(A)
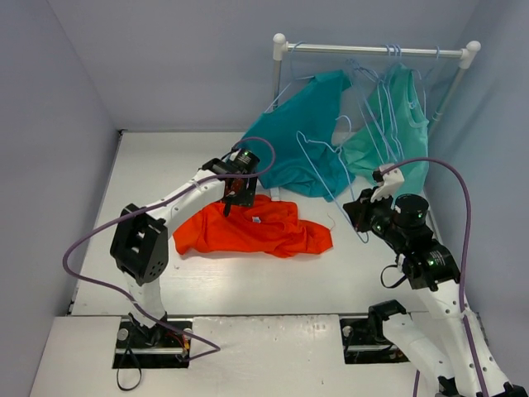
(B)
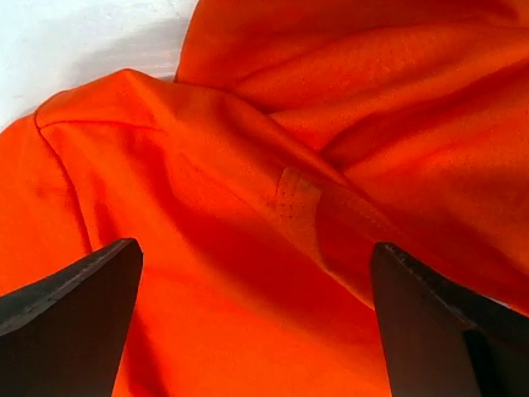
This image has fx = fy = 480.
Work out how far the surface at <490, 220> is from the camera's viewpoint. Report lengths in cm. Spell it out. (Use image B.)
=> Nineteen centimetres.
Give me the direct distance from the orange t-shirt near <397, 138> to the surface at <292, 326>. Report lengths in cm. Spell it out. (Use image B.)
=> Nine centimetres.
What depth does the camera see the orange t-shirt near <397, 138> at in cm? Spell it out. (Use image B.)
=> Nineteen centimetres.
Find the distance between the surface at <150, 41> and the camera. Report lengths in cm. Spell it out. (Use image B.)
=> Twenty-three centimetres.
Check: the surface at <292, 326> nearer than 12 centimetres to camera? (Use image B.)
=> No.
